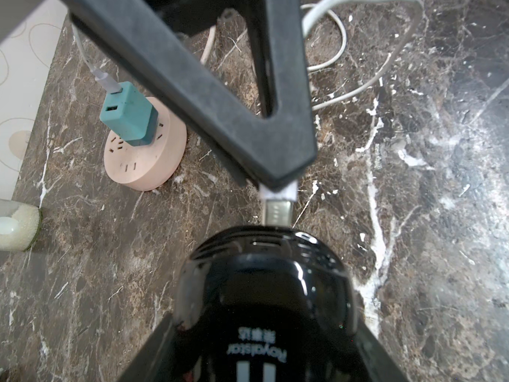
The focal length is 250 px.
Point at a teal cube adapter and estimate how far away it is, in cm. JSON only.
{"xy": [129, 114], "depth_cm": 23.4}
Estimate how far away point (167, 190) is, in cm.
28.4
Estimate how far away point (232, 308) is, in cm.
6.4
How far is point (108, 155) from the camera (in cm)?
29.9
